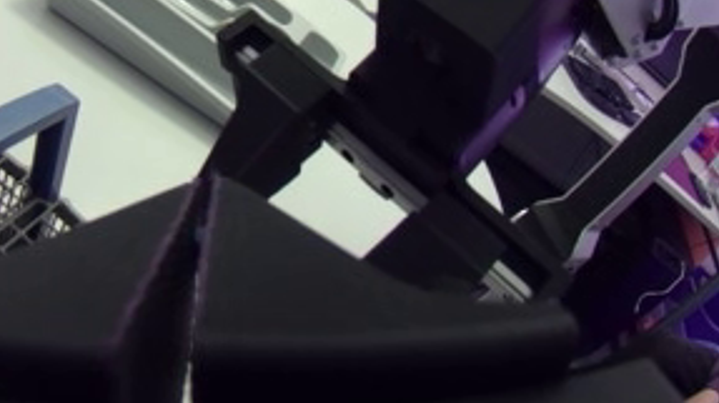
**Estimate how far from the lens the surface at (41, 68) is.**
approx. 50.4 cm

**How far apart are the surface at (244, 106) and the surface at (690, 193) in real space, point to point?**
approx. 176.2 cm

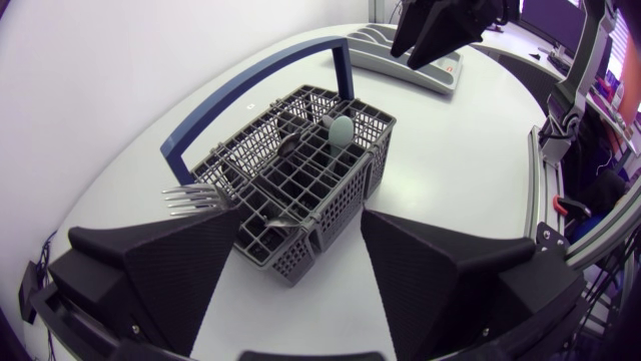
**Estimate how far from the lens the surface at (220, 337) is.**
approx. 21.2 cm

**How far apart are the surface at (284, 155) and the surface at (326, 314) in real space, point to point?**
approx. 19.2 cm

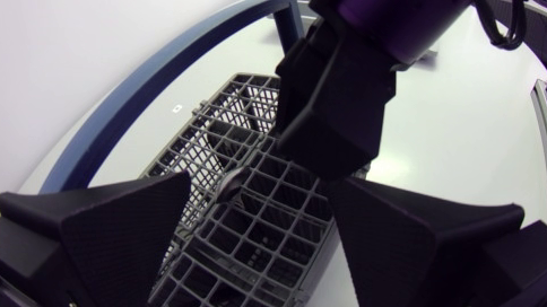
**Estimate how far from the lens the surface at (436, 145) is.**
approx. 28.9 cm

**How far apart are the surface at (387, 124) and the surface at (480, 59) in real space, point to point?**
approx. 31.4 cm

